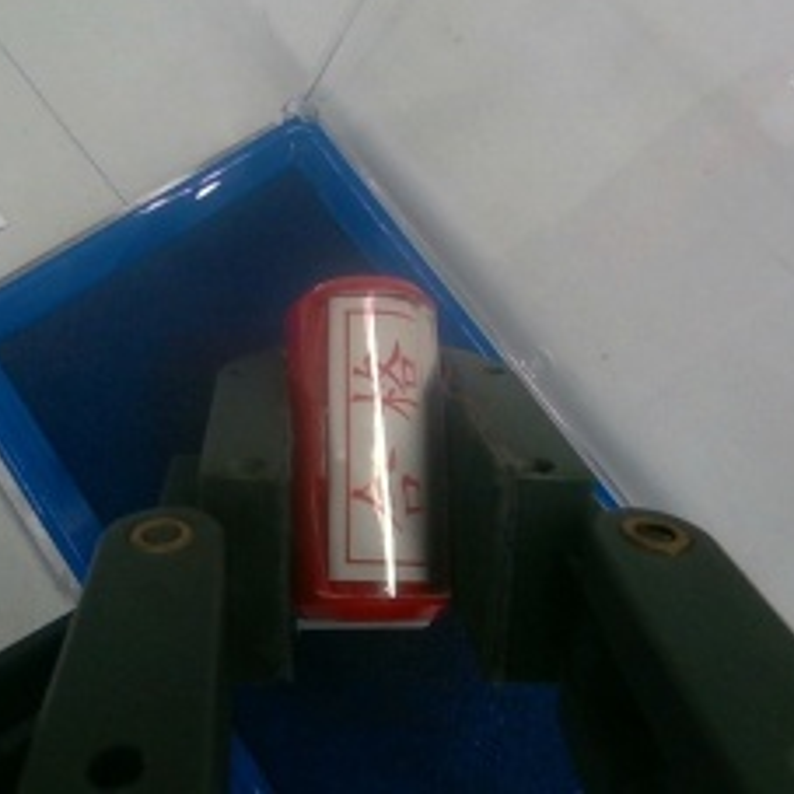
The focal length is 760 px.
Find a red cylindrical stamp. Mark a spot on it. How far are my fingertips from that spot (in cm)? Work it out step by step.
Where the fingertips would meet: pixel (352, 432), depth ≈ 11.2 cm
Red cylindrical stamp: pixel (362, 323), depth ≈ 9.6 cm
Ahead = object depth - fingertip depth = 9.6 - 11.2 = -1.6 cm
Right of the fingertips ≈ 0.0 cm
Down from the fingertips ≈ -1.5 cm
Straight-line distance = √(ahead² + right² + down²) = √((-1.6)² + 0.0² + (-1.5)²) = 2.2 cm
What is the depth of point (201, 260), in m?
0.14
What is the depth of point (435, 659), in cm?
12.4
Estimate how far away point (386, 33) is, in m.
0.17
